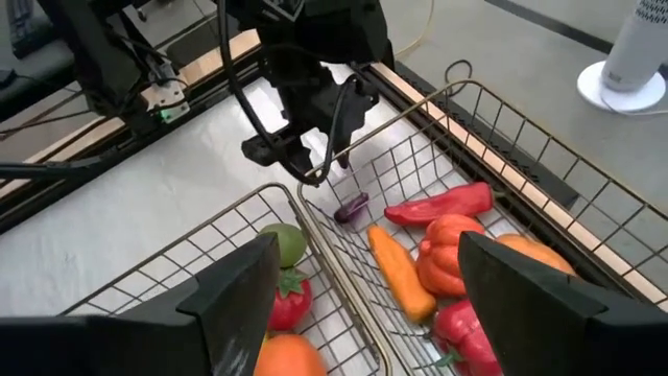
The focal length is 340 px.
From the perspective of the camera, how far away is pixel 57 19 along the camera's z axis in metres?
0.43

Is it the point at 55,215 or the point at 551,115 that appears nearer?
the point at 55,215

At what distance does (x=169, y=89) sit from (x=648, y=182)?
1.54m

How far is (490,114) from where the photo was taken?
1501mm

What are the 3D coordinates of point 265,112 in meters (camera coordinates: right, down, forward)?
(-0.130, -0.139, 0.611)

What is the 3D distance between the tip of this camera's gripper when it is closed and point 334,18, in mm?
273

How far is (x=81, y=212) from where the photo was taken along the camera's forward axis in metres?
0.59

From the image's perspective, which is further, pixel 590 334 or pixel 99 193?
pixel 99 193

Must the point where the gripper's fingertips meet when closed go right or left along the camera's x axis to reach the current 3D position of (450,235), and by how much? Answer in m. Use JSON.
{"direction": "right", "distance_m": 0.097}

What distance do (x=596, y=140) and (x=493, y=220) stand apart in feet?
4.21

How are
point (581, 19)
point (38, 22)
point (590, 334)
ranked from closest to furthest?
point (590, 334)
point (38, 22)
point (581, 19)

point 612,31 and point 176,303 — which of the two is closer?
point 176,303

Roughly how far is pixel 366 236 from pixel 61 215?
553mm

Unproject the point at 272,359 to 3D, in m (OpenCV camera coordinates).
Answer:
(-0.062, 0.159, 0.321)

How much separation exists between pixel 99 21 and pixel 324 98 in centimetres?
35.6

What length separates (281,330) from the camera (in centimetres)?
36.2

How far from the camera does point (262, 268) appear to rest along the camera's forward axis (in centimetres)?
9.5

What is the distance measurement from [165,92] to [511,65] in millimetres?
1621

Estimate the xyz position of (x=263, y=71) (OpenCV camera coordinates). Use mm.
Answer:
(-82, -129, 373)

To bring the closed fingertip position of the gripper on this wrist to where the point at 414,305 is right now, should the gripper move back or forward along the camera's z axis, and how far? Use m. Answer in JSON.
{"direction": "forward", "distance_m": 0.239}

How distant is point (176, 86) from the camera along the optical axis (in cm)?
65.5

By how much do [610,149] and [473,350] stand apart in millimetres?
1415

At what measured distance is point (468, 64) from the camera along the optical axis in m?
1.74

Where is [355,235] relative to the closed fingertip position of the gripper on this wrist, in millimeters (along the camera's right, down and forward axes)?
(11, 39, 329)

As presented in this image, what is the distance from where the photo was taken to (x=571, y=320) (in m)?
0.06

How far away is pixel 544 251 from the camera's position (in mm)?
318

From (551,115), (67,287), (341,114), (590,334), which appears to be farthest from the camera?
(551,115)
